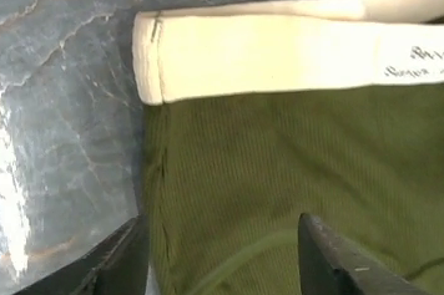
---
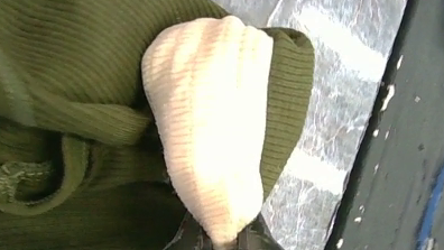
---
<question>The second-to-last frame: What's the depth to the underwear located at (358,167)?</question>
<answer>26.2 cm</answer>
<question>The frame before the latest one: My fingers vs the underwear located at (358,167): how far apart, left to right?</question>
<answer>right by 7.2 cm</answer>
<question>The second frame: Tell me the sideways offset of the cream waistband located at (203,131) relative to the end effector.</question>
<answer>left by 0.5 cm</answer>
